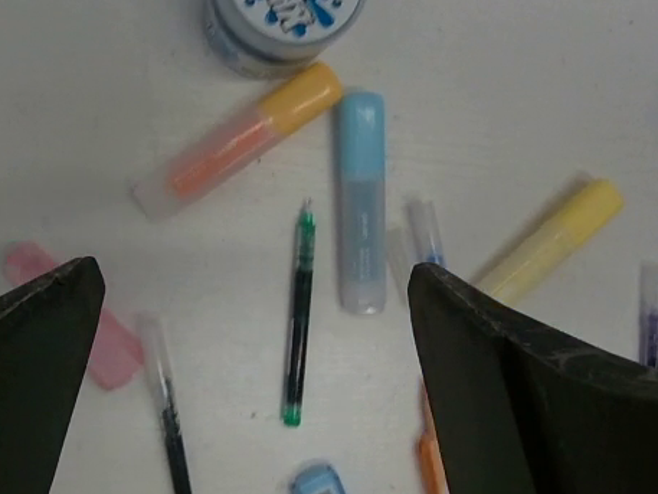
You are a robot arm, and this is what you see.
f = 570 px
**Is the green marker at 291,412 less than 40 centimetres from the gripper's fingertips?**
yes

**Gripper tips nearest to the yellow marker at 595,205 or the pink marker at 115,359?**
the pink marker

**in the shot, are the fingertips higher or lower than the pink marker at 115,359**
higher

